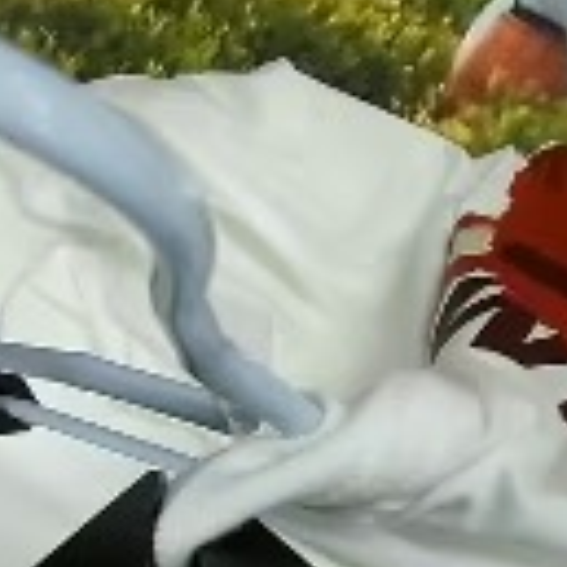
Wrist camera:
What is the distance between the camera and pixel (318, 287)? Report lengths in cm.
45.4 centimetres
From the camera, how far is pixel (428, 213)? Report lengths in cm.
44.7 centimetres
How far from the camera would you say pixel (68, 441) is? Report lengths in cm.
46.8 centimetres
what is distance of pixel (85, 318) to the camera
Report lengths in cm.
47.6 centimetres
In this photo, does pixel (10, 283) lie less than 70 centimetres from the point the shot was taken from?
Yes
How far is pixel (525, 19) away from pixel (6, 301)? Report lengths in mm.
265 millimetres
